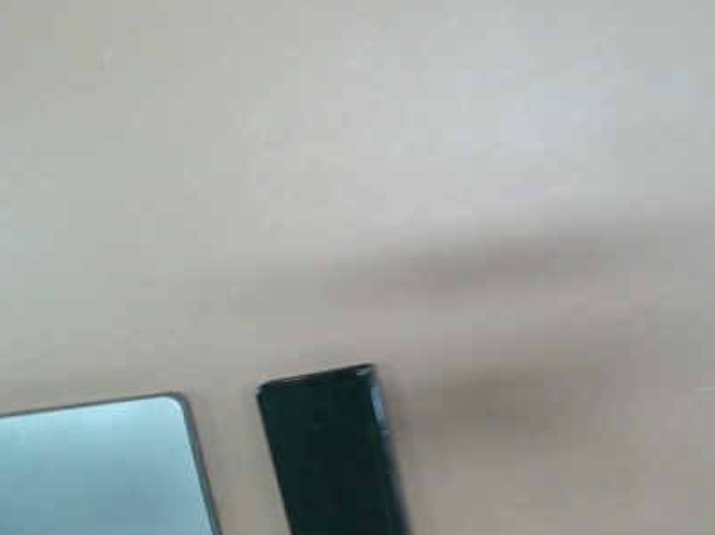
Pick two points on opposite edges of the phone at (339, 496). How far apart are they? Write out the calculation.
True size ≈ 7.2 cm
Endpoints: (285, 508), (399, 484)
Size in the image = √((399 − 285)² + (508 − 484)²) = 116 px
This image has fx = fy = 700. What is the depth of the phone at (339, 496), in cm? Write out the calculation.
Depth = focal length × true size ÷ size in the image = 700 × 7.2 ÷ 116 = 43.4 cm
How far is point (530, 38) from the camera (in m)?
0.369
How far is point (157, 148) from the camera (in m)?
0.389
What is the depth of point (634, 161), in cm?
38.0
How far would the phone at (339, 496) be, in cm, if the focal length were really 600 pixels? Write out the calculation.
Depth = focal length × true size ÷ size in the image = 600 × 7.2 ÷ 116 = 37.2 cm
